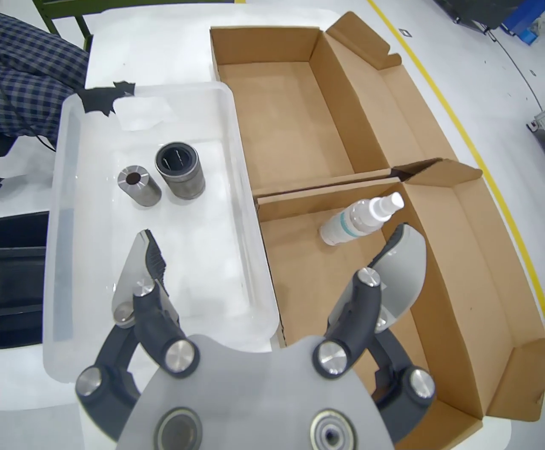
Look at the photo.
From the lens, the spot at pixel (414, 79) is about 149.5 cm away.
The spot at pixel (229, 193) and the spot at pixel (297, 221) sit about 11.5 cm from each other.
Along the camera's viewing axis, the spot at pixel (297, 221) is 31.6 cm out.
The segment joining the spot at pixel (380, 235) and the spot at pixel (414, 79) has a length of 192.3 cm.
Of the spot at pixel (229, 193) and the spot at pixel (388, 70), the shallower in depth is the spot at pixel (229, 193).
